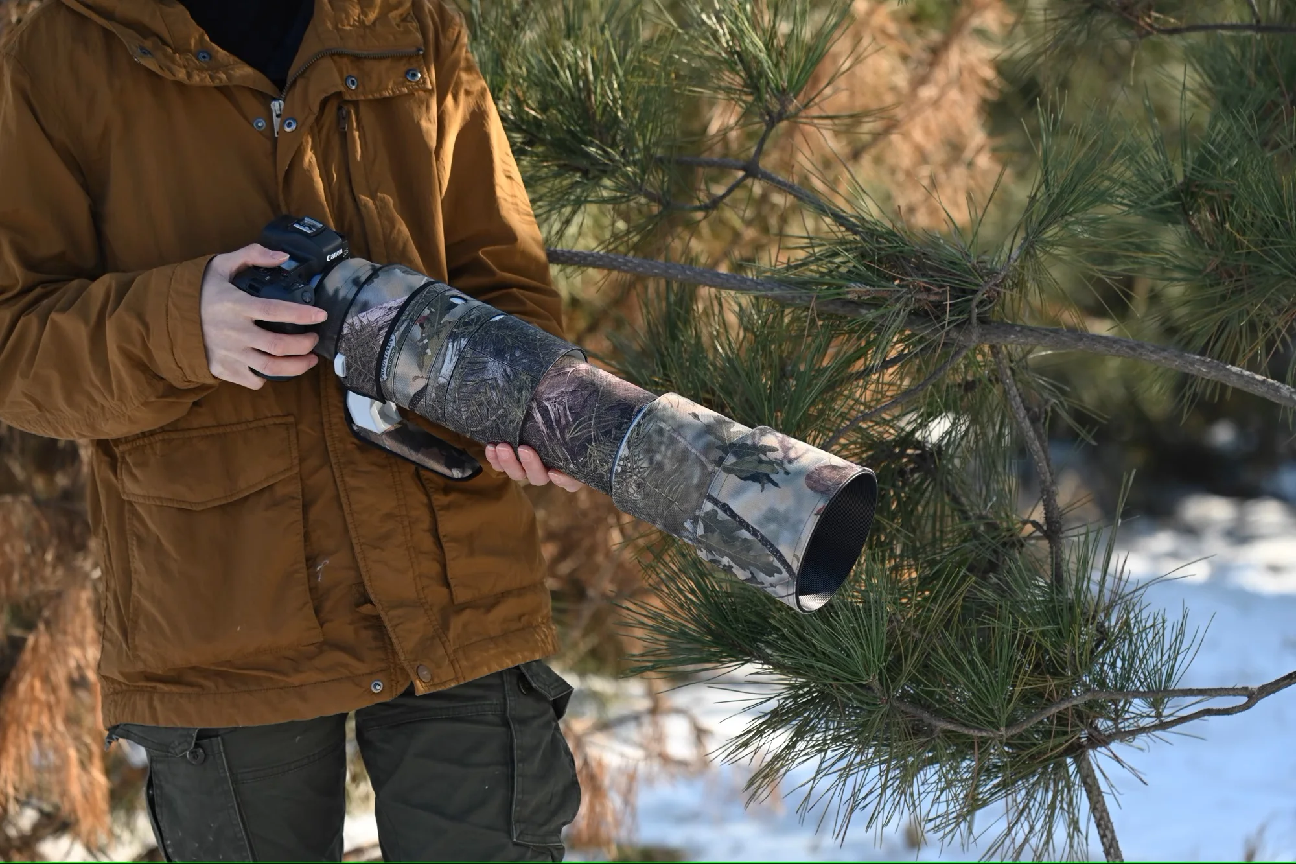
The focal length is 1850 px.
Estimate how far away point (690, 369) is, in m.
2.068
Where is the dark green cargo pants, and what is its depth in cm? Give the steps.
Pixel: (412, 765)
Endpoints: (148, 796), (571, 761)
Apparent span = √((571 - 148)² + (796 - 761)²) = 424 px
True span ≈ 45.7 cm
Depth = focal length × true span / apparent span = 1850 × 45.7 / 424 = 199.4 cm
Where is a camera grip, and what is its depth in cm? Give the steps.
Pixel: (275, 291)
Endpoints: (266, 268), (293, 376)
Apparent span = √((293 - 266)² + (376 - 268)²) = 111 px
True span ≈ 10.8 cm
Depth = focal length × true span / apparent span = 1850 × 10.8 / 111 = 180.0 cm
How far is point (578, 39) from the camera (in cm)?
233.5
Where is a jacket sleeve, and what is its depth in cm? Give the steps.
Pixel: (485, 192)
Endpoints: (433, 3), (518, 317)
Apparent span = √((518 - 433)² + (317 - 3)²) = 325 px
True span ≈ 35.9 cm
Depth = focal length × true span / apparent span = 1850 × 35.9 / 325 = 204.4 cm
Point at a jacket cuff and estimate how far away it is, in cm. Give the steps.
Pixel: (188, 323)
Endpoints: (185, 261), (192, 385)
Apparent span = √((192 - 185)² + (385 - 261)²) = 124 px
True span ≈ 12.0 cm
Depth = focal length × true span / apparent span = 1850 × 12.0 / 124 = 179.0 cm
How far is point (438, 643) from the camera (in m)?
1.908
